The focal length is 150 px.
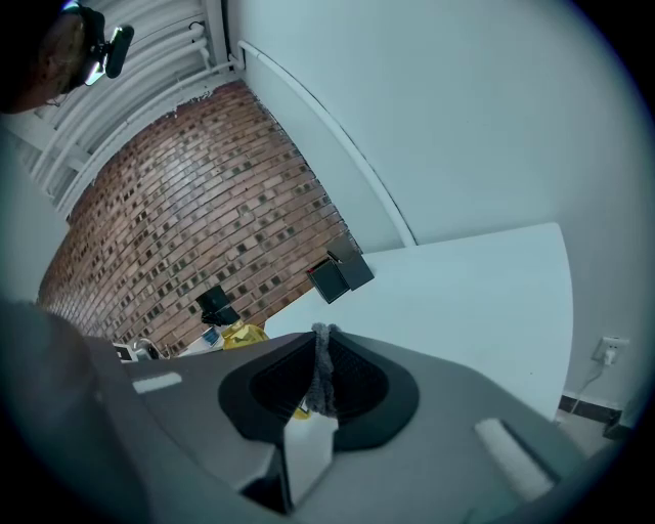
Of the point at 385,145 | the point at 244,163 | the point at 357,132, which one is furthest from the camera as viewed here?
the point at 244,163

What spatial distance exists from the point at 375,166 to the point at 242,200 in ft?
2.18

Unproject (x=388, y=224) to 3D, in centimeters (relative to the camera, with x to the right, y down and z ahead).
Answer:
(24.1, -12.4, 56.2)

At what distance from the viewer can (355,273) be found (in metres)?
0.44

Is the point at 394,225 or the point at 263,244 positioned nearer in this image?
the point at 394,225

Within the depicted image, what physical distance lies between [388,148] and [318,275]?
432 mm

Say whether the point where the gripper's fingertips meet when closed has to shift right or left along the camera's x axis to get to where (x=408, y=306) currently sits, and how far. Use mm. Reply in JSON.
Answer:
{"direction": "right", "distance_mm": 156}

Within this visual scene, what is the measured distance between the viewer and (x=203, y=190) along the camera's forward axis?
67.1 centimetres

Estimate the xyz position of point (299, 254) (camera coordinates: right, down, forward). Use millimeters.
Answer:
(-138, -14, 801)

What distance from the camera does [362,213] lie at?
0.67 m

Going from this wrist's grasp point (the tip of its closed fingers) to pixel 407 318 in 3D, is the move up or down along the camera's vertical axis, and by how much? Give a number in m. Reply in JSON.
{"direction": "down", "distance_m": 0.049}

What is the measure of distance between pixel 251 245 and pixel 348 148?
2.029 feet

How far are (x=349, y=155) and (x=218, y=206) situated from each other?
0.69 meters

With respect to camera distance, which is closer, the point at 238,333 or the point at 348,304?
the point at 238,333

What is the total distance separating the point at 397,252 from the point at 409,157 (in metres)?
0.31

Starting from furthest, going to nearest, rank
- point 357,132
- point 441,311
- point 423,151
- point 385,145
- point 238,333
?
1. point 357,132
2. point 385,145
3. point 423,151
4. point 441,311
5. point 238,333

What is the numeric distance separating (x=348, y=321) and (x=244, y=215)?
722 mm

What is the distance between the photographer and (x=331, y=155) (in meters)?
0.60

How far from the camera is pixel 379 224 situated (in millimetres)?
609

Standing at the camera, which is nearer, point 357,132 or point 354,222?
point 357,132

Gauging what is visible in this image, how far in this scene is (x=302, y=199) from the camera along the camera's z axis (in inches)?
31.92

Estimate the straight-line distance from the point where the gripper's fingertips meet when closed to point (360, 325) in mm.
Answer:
209

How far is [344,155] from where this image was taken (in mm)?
532

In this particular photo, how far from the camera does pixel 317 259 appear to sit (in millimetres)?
823

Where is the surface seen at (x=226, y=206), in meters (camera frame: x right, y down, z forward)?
(-0.518, -0.266, 0.708)

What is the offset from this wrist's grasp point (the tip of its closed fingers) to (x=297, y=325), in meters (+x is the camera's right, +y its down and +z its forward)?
(-0.079, 0.158, 0.337)

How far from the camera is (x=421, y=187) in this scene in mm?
372
